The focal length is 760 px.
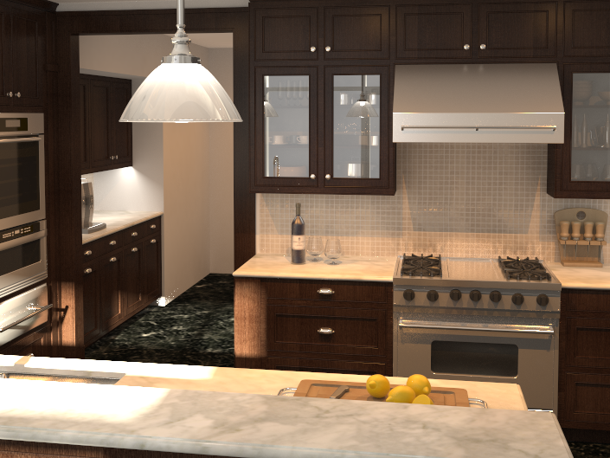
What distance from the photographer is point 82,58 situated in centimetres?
544

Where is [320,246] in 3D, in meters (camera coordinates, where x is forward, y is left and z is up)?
(4.80, -0.10, -0.11)

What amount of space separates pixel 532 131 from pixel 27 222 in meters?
3.14

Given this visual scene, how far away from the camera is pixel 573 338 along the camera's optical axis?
429 centimetres

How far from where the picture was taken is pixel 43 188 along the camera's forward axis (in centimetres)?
507

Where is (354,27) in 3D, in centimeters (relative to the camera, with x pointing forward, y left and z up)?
(453, -30, 122)

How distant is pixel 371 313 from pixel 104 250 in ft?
8.35

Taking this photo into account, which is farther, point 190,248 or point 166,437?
point 190,248

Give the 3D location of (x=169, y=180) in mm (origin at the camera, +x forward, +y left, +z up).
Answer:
(7407, 1321, 472)

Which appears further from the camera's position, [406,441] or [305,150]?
[305,150]

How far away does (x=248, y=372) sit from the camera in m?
2.78

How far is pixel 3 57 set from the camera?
4.52m

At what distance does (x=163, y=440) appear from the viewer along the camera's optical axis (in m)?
1.79

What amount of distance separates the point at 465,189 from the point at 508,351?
1062 millimetres

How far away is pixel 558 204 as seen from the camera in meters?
4.78

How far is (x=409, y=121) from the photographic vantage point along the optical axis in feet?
14.0

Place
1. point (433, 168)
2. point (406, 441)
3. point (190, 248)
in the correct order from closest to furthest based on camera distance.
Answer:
point (406, 441) → point (433, 168) → point (190, 248)

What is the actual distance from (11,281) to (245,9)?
2.26m

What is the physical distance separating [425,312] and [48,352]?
8.57 ft

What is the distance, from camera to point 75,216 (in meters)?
5.35

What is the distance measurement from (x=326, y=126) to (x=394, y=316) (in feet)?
3.94

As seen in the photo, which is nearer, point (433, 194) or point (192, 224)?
point (433, 194)

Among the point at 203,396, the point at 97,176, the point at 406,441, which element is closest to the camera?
the point at 406,441
